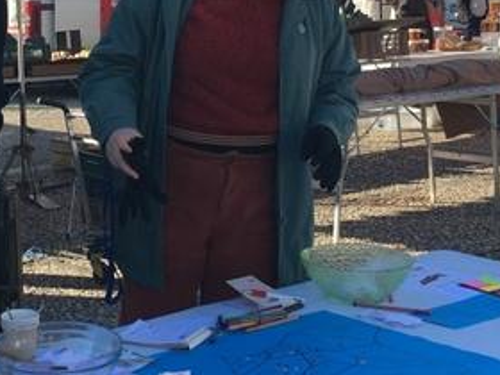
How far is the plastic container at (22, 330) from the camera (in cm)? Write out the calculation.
Endpoints: (19, 307), (19, 359)
Real size ≈ 10.1 cm
Size in the image = 359 - 307 = 52 px
Focal length ≈ 990 px
Distance = focal length * real size / size in the image = 990 * 10.1 / 52 = 192.3 cm
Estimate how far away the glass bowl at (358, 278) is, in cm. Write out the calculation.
Endpoints: (302, 258), (412, 268)
Real size ≈ 26.7 cm
Size in the image = sqrt((412 - 302)^2 + (268 - 258)^2) = 110 px
Distance = focal length * real size / size in the image = 990 * 26.7 / 110 = 240.3 cm
